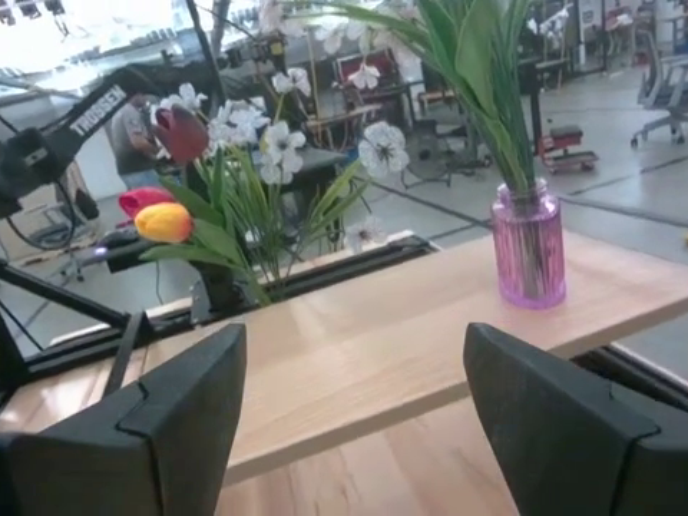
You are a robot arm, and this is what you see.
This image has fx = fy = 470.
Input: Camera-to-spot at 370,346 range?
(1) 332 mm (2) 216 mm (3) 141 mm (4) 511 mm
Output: 1
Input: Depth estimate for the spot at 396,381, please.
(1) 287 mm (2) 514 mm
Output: 1
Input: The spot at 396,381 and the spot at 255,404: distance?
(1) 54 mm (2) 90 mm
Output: 2
